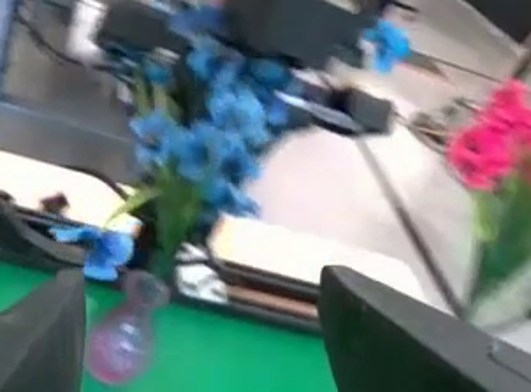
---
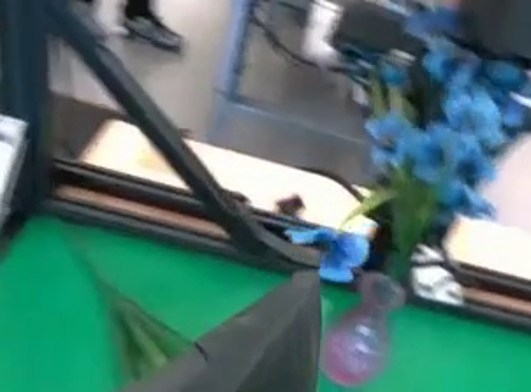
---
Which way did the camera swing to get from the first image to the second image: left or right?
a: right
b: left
b
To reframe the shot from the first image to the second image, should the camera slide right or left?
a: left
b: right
a
